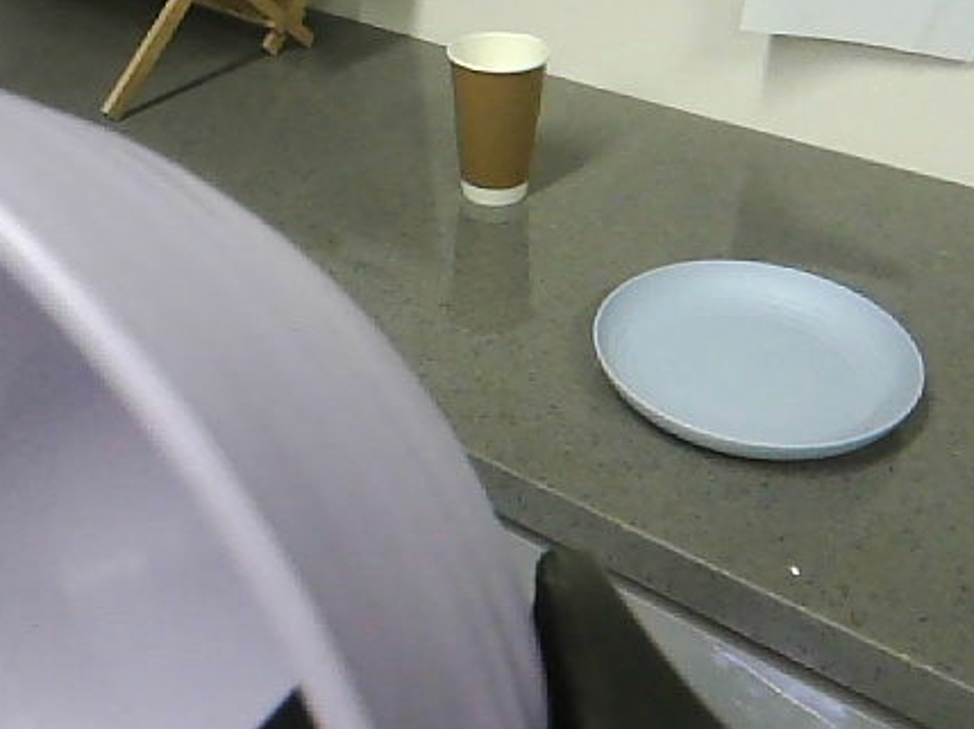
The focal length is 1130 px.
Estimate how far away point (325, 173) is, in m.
1.030
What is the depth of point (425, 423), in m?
0.099
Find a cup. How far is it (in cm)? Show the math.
Location: (496, 64)
Edges: (498, 32), (498, 205)
Apparent size = 205 - 32 = 173 px
True size ≈ 14.8 cm
Depth = focal length * true size / apparent size = 1130 * 14.8 / 173 = 96.7 cm
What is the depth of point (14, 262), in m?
0.069
